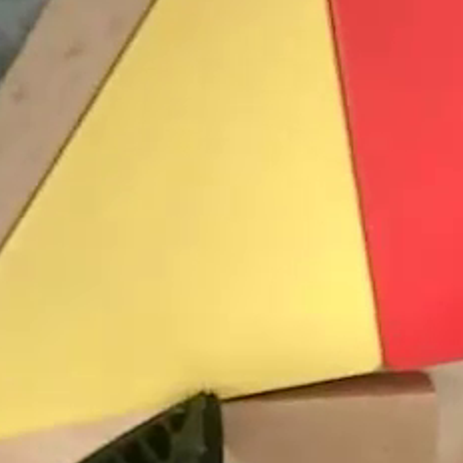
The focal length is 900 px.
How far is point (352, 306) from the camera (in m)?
0.115
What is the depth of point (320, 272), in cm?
11.3
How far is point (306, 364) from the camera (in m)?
0.118
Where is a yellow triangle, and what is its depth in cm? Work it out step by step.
Position in the image: (184, 256)
Edge pixels: (80, 126), (371, 306)
Apparent size = √((371 - 80)² + (306 - 126)²) = 342 px
True size ≈ 4.2 cm
Depth = focal length × true size / apparent size = 900 × 4.2 / 342 = 11.1 cm
